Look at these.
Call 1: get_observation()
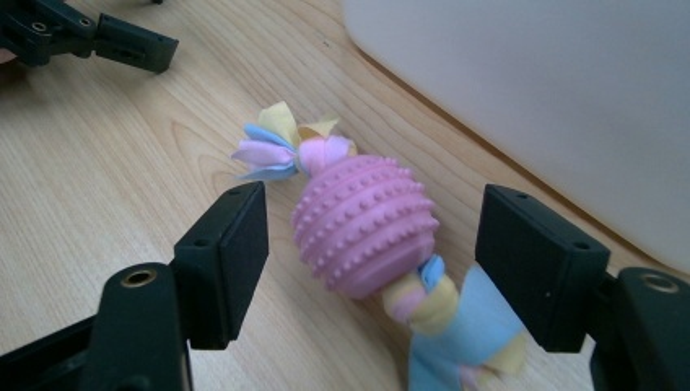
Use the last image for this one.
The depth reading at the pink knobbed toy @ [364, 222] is 11.8 cm.
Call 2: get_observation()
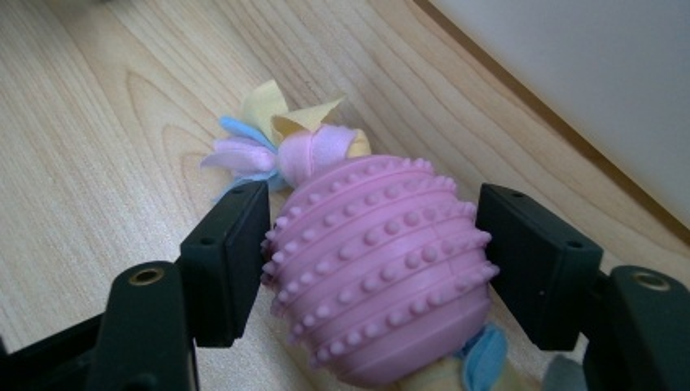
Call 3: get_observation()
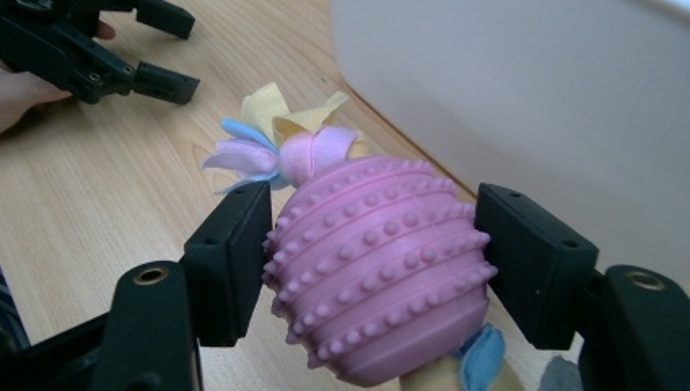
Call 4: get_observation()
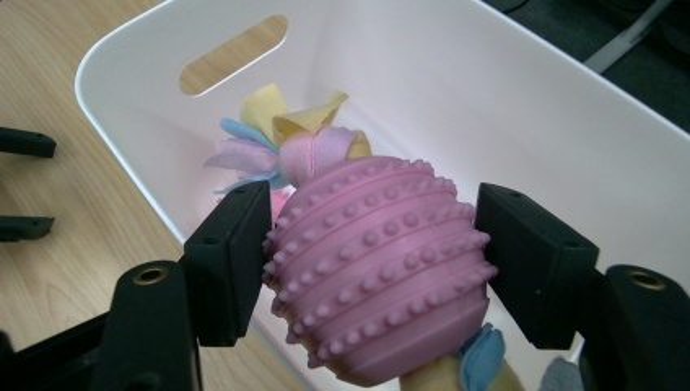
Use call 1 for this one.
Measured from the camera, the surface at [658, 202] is 13.5 cm away.
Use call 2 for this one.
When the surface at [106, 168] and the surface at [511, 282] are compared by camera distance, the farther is the surface at [106, 168].
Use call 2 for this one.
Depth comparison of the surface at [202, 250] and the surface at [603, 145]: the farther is the surface at [603, 145].
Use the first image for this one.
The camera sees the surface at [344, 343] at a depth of 15.3 cm.
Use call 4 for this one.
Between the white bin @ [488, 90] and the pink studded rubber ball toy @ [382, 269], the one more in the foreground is the pink studded rubber ball toy.
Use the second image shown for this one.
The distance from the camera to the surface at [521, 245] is 7.9 cm.
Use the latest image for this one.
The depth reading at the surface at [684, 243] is 16.0 cm.
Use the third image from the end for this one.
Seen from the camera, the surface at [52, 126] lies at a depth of 13.8 cm.
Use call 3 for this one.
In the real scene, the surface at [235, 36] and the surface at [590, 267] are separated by 31.1 cm, point to point.
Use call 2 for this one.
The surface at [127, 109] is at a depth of 14.0 cm.
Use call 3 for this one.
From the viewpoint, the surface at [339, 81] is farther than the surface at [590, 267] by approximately 20.4 cm.
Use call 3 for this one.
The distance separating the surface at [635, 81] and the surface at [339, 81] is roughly 19.8 cm.
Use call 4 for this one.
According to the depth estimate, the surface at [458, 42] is 20.7 cm from the camera.
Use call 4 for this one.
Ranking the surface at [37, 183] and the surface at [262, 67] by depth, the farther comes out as the surface at [37, 183].
